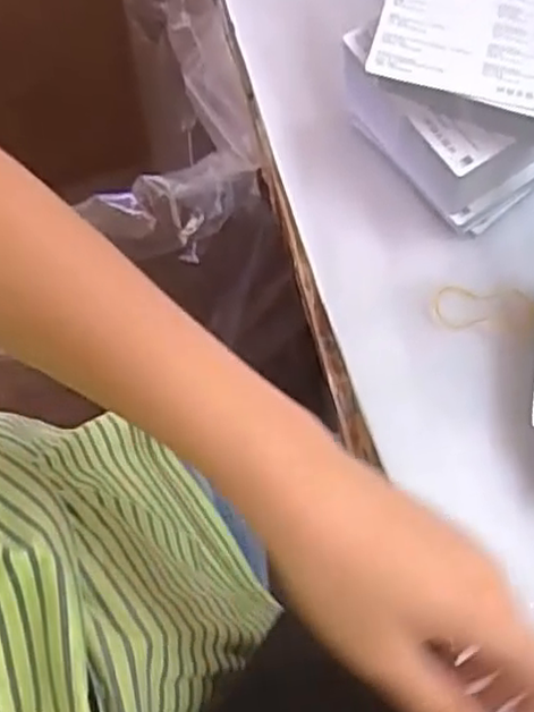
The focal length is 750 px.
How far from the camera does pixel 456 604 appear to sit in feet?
0.77

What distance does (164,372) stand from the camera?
0.27 meters

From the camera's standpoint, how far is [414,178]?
1.390ft

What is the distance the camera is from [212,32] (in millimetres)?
733

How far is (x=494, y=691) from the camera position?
0.24m

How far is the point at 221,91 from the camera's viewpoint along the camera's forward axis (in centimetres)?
76.9

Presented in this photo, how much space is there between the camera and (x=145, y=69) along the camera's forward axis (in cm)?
102.7

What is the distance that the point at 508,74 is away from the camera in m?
0.39

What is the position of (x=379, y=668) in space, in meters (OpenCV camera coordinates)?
(0.038, 0.108, 0.239)

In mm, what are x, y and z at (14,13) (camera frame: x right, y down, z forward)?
(-304, -409, 1133)

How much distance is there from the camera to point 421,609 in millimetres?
237

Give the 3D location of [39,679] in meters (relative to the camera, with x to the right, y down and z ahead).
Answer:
(-0.084, 0.121, 0.274)
